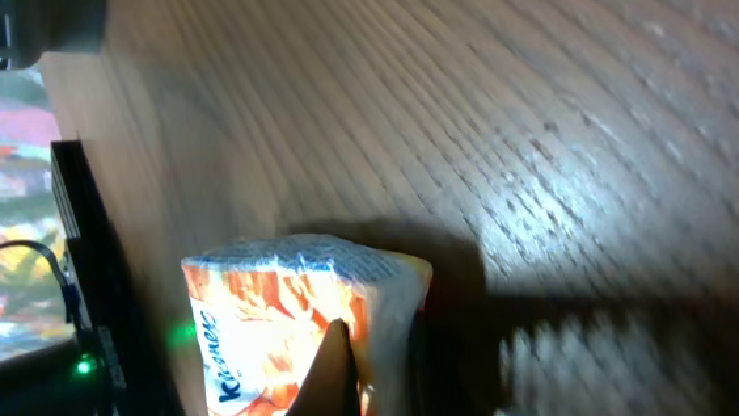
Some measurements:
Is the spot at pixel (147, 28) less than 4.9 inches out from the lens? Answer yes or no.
no
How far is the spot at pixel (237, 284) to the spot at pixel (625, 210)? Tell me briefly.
About 3.6 inches.
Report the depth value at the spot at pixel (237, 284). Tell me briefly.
Roughly 4.5 inches.
